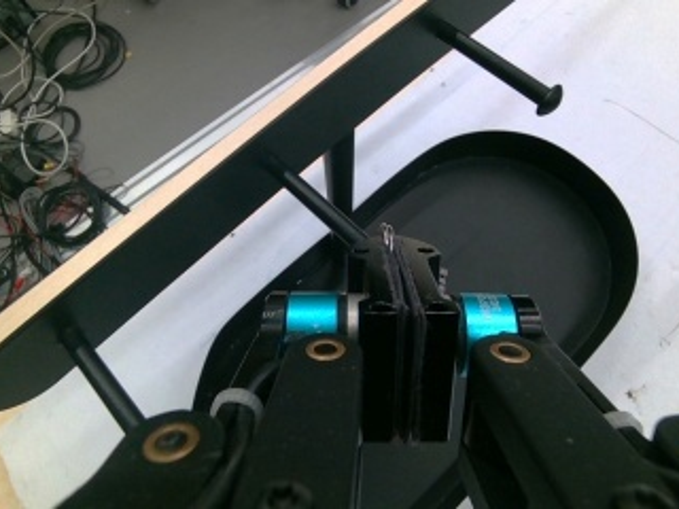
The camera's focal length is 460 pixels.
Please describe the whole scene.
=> A black gripper with bright blue cylindrical parts reaches in from the bottom of the photo, over a white surface. Beyond it are a black tray with rounded ends and a black board with a light wood edge and several black pegs sticking out. A grey floor with a tangle of cables shows at the upper left.
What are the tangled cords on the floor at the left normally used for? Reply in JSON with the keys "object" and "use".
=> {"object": "cables", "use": "carrying electrical power or signals between devices"}
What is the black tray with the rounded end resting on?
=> On a white surface
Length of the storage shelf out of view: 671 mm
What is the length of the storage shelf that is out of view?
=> The storage shelf is 671 mm long.
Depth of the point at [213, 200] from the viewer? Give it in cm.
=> 11.8 cm.
